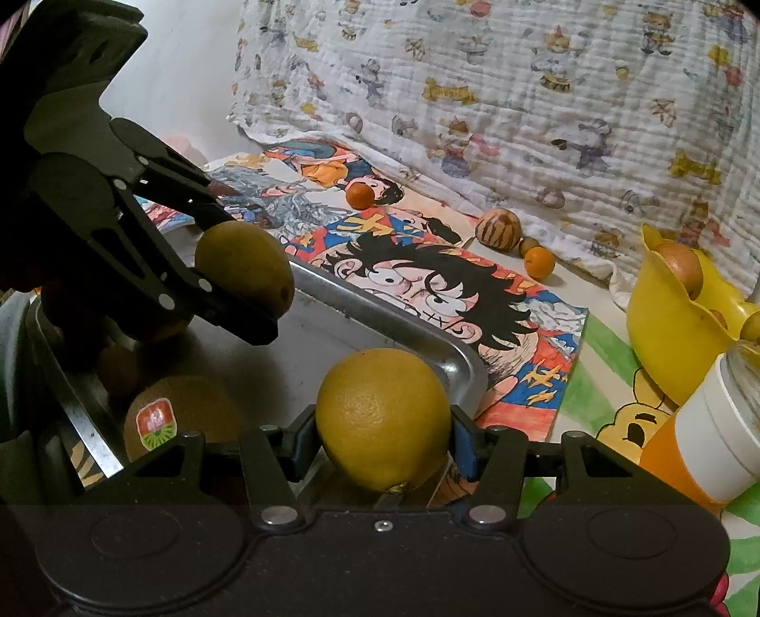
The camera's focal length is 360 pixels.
Input: How much is the width of the lemon at pixel (384, 416)? (in mm)
Output: 46 mm
Input: Depth comparison between the lemon at pixel (384, 416) and the tray: which is farther?
Output: the tray
Input: how far away is the small orange fruit at pixel (539, 260) from the camera in this shot
(in mm)
Output: 342 mm
